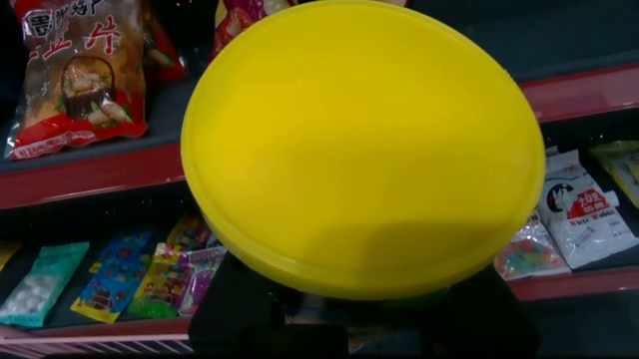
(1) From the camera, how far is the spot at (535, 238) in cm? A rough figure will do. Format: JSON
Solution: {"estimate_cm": 60}
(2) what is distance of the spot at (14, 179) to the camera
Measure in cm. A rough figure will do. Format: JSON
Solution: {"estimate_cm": 37}
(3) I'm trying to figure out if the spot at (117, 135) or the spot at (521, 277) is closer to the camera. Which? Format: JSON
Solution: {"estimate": "spot at (117, 135)"}
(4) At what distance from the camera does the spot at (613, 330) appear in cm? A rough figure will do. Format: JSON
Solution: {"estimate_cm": 61}
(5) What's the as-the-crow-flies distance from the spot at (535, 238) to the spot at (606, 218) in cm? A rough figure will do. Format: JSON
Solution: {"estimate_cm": 14}
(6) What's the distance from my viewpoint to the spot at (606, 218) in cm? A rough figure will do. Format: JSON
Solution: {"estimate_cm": 60}
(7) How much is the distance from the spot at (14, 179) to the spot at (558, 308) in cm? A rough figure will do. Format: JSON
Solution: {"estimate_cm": 87}
